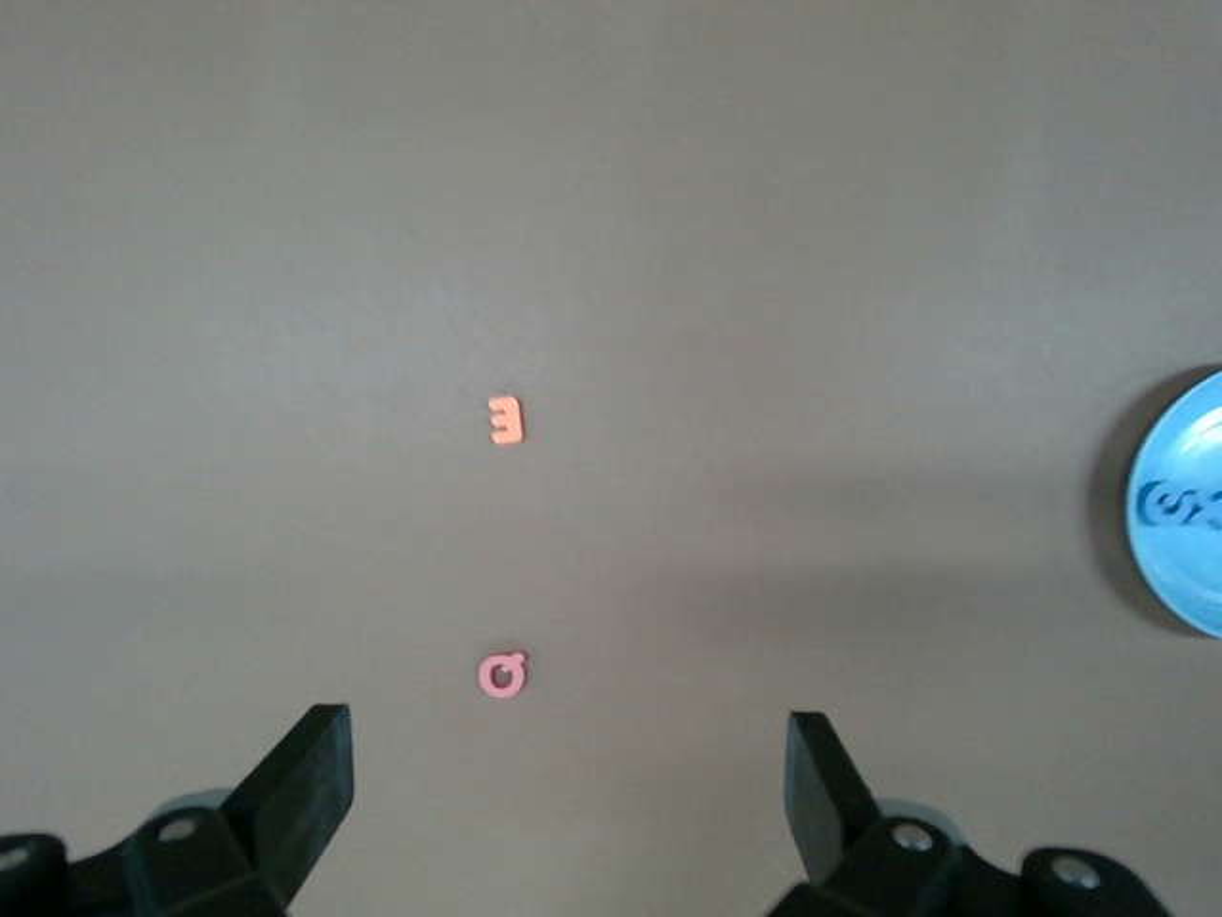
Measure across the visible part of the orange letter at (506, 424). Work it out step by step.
True size ≈ 3.4 cm
Edges: (505, 396), (508, 443)
Size in pixels = √((508 − 505)² + (443 − 396)²) = 47 px
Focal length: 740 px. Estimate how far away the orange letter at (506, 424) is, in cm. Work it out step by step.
Distance = focal length × true size ÷ size in pixels = 740 × 3.4 ÷ 47 = 53.5 cm
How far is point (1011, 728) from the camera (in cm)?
54.1
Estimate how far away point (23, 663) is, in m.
0.55
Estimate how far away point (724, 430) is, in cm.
52.8
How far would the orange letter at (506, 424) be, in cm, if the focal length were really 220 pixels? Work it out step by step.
Distance = focal length × true size ÷ size in pixels = 220 × 3.4 ÷ 47 = 15.9 cm
